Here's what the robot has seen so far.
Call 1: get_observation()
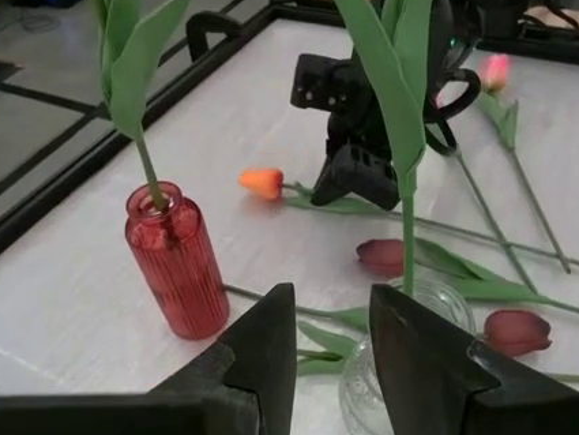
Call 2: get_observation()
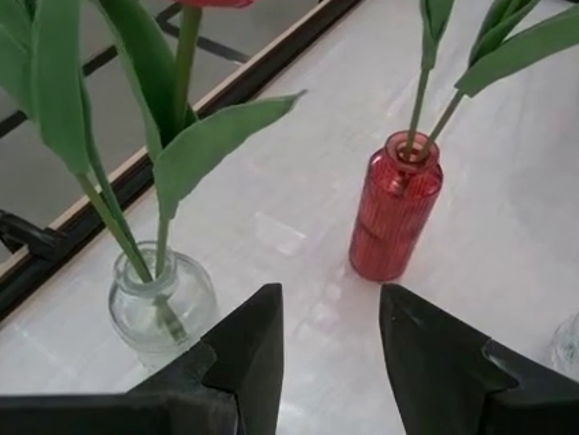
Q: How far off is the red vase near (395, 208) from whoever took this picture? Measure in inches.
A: 11.7 inches.
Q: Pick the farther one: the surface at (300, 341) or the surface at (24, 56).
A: The surface at (300, 341).
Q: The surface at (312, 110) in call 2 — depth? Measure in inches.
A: 19.7 inches.
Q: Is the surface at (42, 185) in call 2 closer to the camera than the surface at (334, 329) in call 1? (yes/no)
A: No.
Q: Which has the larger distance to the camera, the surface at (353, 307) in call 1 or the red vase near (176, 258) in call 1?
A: The surface at (353, 307) in call 1.
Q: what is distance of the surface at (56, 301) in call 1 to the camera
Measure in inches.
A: 15.4 inches.
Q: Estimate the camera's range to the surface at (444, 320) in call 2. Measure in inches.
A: 3.2 inches.
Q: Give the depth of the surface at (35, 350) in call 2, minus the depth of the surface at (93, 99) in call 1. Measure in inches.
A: -74.5 inches.
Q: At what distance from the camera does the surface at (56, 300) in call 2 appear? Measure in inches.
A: 14.4 inches.
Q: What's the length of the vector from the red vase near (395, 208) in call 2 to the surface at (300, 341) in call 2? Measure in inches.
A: 5.2 inches.
